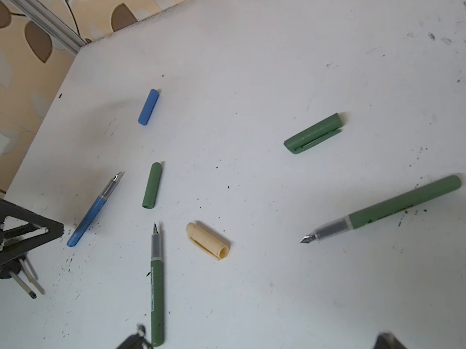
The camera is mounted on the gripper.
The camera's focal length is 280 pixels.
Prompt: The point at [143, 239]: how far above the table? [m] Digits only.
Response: 0.000

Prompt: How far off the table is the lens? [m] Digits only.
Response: 0.225

